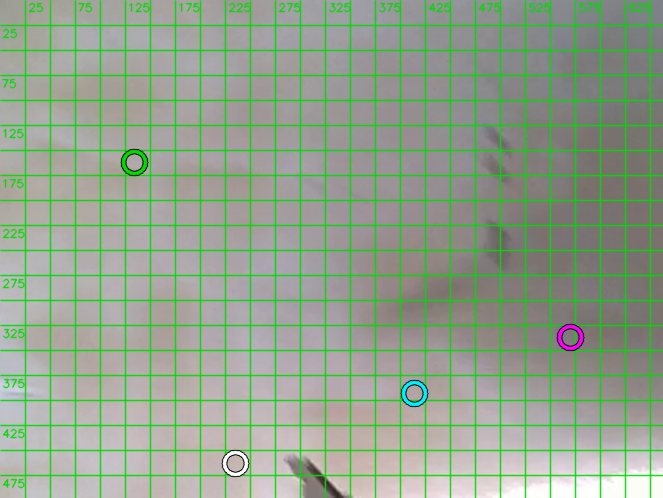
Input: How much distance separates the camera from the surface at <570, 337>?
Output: Close to 0.118 m.
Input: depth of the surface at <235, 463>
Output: I'd say 0.143 m.
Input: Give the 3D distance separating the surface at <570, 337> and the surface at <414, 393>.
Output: Close to 0.029 m.
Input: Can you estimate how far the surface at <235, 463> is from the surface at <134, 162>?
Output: I'd say 0.061 m.
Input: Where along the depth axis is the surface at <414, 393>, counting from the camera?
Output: 0.128 m from the camera.
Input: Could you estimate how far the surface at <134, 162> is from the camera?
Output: About 0.140 m from the camera.
